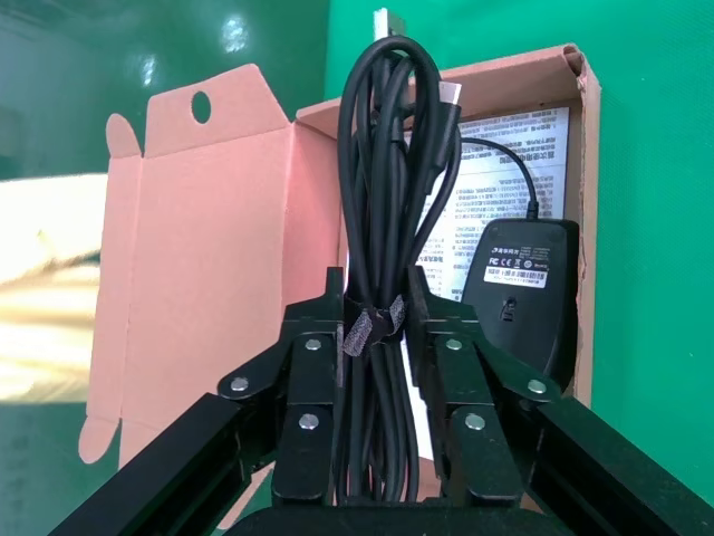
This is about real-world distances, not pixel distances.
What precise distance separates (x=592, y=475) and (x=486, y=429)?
20 mm

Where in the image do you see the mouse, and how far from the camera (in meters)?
(524, 297), 0.242 meters

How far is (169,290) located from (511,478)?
0.344 metres

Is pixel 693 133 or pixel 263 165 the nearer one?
pixel 693 133

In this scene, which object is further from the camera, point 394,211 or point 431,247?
point 431,247

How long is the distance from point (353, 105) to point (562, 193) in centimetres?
14.8

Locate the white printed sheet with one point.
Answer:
(514, 145)

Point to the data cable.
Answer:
(392, 158)

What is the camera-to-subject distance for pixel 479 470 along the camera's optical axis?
82 mm

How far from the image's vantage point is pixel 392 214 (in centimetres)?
15.2

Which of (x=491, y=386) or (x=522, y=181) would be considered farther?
(x=522, y=181)

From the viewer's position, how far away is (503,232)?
0.258 metres

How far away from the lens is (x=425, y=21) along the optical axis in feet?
1.008

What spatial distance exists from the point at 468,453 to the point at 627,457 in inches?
1.16

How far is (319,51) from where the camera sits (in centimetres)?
35.9

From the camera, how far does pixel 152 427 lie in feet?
1.244

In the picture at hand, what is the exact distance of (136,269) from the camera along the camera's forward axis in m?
0.407

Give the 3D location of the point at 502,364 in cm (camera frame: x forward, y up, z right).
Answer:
(11.5, -2.3, 3.4)

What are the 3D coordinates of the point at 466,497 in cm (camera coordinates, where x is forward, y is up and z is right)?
(8.0, -3.8, 1.8)

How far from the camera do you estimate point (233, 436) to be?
3.84 inches
